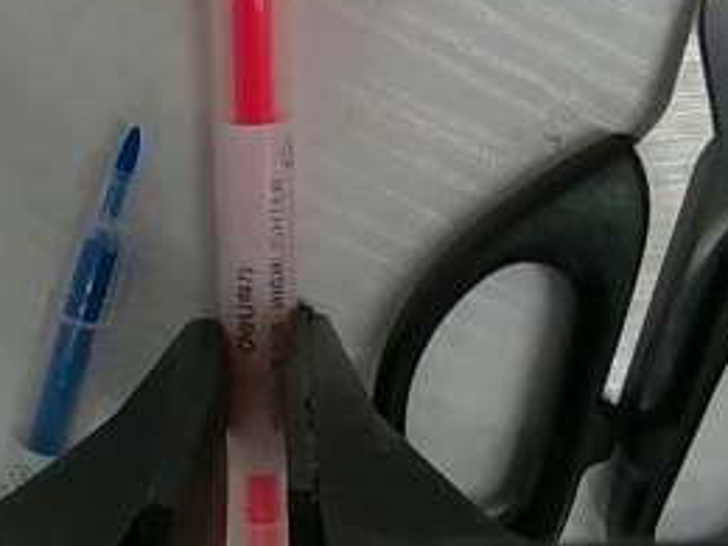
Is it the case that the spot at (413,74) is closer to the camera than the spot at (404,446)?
No

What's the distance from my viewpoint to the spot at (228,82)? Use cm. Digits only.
13.8

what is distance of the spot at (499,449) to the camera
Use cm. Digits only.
15.9

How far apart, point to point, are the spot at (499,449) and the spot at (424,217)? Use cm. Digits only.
3.6

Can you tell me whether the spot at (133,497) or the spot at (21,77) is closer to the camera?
spot at (133,497)

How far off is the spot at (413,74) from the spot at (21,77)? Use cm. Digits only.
5.0

